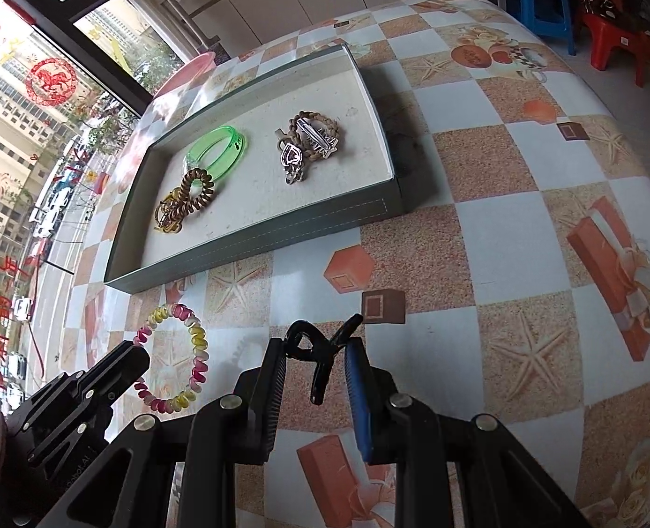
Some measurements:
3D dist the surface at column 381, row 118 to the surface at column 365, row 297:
0.15 meters
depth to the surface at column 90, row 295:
0.30 meters
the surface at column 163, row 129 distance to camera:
0.41 meters
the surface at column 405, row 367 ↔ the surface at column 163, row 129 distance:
0.51 meters
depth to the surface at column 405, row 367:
0.14 meters
